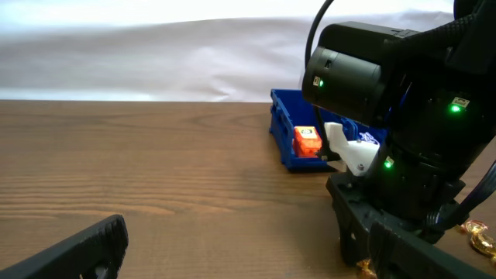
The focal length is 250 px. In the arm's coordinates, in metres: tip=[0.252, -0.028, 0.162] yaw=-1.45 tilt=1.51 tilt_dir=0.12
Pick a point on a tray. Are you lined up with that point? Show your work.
Tray: at (283, 132)
Going straight down, the gripper lands: below the picture
Error right in the picture ≈ 0.055 m
Error up in the picture ≈ 0.302 m
Picture right, in the arm's axes = (cos(yaw), sin(yaw)) = (cos(-1.45), sin(-1.45)) = (0.121, -0.993)
Picture up, in the arm's axes = (-sin(yaw), cos(yaw)) = (0.993, 0.121)
Move = error right × picture right + error up × picture up = 0.055 × (0.121, -0.993) + 0.302 × (0.993, 0.121) = (0.307, -0.018) m
New position = tip + move = (0.252, -0.028) + (0.307, -0.018) = (0.559, -0.046) m
Length of the move = √(0.307² + (-0.018)²) = 0.308 m
Lined up (within 0.02 m)? 0.308 ≥ 0.02, so no
